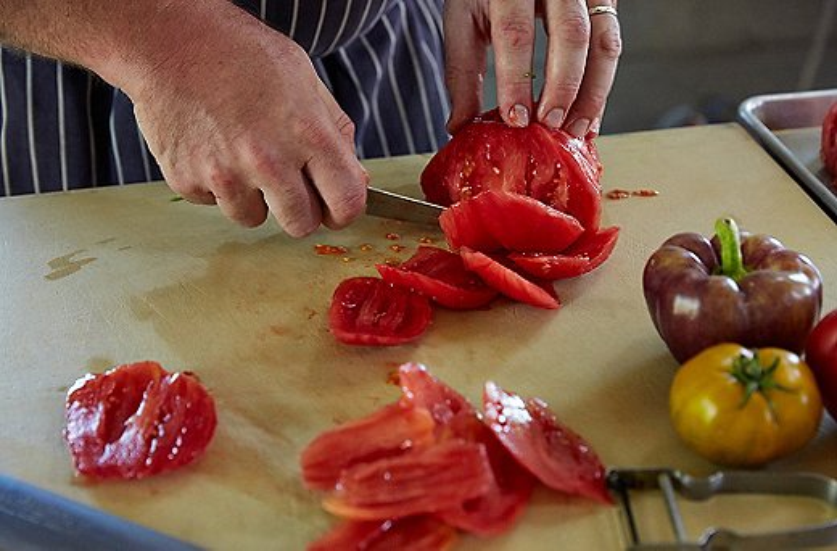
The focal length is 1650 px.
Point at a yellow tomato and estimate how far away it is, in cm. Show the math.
Position in the image: (744, 405)
Opposite edges: (670, 401), (821, 406)
Size in the image = √((821 - 670)² + (406 - 401)²) = 151 px
Actual size ≈ 6.7 cm
Distance = focal length · actual size / size in the image = 1650 · 6.7 / 151 = 73.2 cm
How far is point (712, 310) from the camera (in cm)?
76.7
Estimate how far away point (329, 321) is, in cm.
85.9
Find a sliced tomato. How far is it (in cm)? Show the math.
Position in the image: (517, 168)
Opposite edges: (432, 158), (599, 176)
Size in the image = √((599 - 432)² + (176 - 158)²) = 168 px
Actual size ≈ 9.5 cm
Distance = focal length · actual size / size in the image = 1650 · 9.5 / 168 = 93.3 cm
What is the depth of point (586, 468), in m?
0.741
